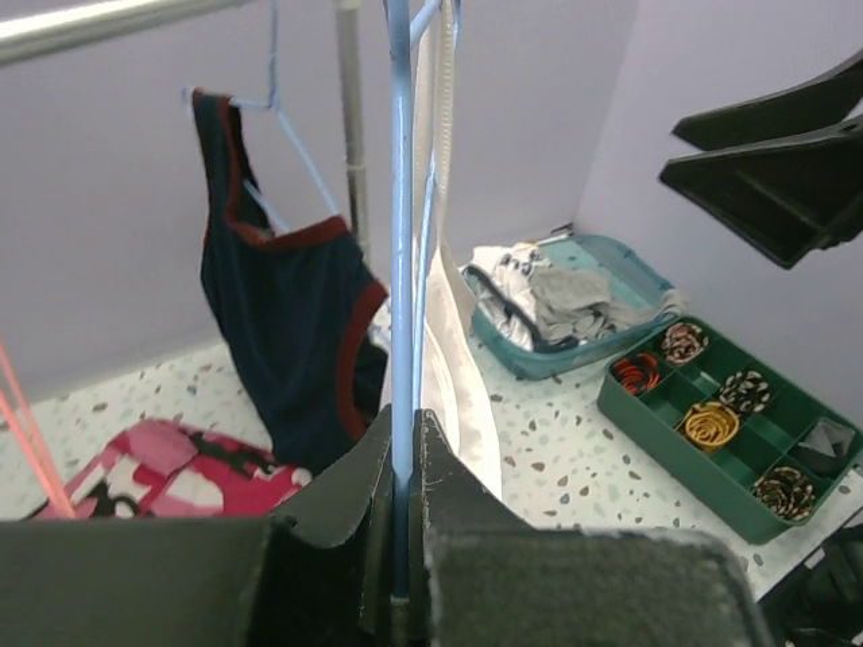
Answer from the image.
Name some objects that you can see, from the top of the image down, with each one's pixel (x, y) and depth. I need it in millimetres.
- teal fabric storage bin: [634, 282], 991 mm
- gray folded clothing: [577, 303], 864 mm
- yellow rolled belt: [709, 426], 741 mm
- pink clothes hanger: [30, 438], 686 mm
- pink patterned cloth: [154, 467], 641 mm
- green compartment box: [723, 480], 665 mm

